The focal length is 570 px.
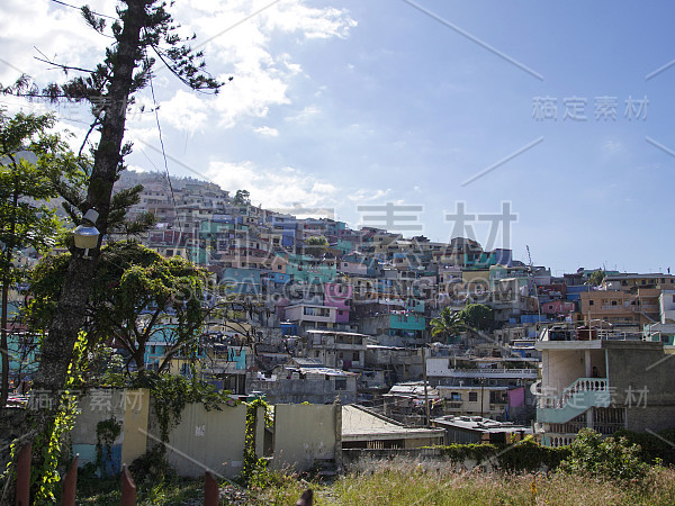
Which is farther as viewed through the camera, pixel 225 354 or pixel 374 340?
pixel 374 340

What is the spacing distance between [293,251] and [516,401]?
38399 mm

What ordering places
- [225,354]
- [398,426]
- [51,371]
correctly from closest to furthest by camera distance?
[51,371], [398,426], [225,354]

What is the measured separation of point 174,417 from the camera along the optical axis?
43.0 ft

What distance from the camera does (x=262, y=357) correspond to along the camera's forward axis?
3590cm

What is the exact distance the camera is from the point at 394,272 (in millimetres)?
67772

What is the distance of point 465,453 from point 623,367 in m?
6.60

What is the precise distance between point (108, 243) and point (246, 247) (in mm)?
45535

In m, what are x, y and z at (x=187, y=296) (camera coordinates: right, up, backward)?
(-3.77, -1.09, -14.25)

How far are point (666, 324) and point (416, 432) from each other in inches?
1057

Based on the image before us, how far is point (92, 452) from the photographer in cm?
1218

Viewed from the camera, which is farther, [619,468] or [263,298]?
[263,298]

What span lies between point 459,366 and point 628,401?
1947 cm

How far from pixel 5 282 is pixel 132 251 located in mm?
3549

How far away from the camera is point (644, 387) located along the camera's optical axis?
703 inches

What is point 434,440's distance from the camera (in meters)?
18.0

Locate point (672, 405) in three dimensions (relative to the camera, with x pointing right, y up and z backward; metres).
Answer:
(10.64, -4.85, -17.93)

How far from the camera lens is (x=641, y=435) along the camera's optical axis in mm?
16881

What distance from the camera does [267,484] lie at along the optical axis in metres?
10.6

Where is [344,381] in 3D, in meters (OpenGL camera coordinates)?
(0.41, -7.21, -31.65)

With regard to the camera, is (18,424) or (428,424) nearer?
(18,424)

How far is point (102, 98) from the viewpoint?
7997 millimetres

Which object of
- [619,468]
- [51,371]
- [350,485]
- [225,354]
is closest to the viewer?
[51,371]
